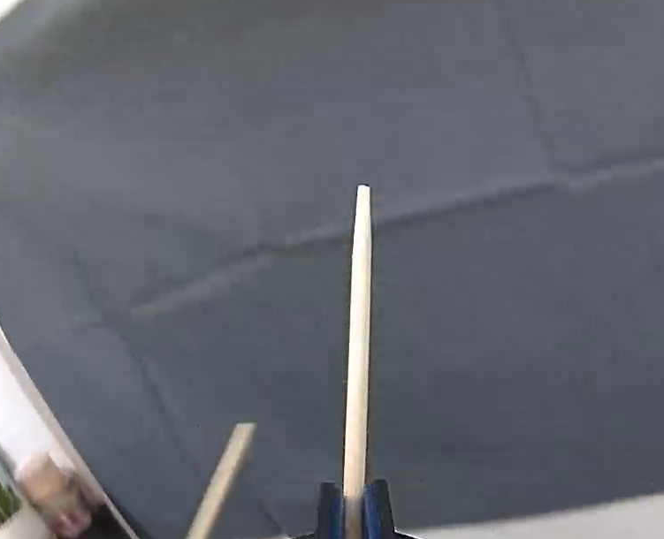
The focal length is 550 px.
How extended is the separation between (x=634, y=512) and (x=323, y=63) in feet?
1.51

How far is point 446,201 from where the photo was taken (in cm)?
36.9

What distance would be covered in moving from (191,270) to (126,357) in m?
0.13

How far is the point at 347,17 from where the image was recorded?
0.34 metres

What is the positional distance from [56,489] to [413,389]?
0.47 m

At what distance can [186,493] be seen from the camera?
0.56m

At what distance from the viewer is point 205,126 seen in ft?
1.30

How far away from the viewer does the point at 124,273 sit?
465mm

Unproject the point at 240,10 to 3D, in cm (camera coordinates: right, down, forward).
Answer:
(-6.4, -18.9, 35.8)

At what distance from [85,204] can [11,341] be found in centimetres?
22.7

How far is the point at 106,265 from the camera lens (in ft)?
1.53

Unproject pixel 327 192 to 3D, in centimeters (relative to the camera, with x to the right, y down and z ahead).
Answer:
(-0.3, -5.6, 38.9)

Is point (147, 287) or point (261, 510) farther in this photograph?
point (261, 510)

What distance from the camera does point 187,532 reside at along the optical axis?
0.59 meters

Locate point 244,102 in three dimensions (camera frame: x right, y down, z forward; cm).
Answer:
(-6.3, -12.3, 38.3)

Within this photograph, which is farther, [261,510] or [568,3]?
[261,510]

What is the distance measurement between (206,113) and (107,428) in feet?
1.21

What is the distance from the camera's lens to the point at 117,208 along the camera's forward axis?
443 millimetres

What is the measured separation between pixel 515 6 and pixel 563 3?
32 mm

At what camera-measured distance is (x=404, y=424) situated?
17.57 inches

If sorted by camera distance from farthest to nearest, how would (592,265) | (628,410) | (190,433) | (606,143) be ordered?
1. (190,433)
2. (628,410)
3. (592,265)
4. (606,143)

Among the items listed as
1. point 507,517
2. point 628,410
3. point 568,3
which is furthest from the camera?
point 507,517

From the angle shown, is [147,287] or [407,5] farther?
[147,287]
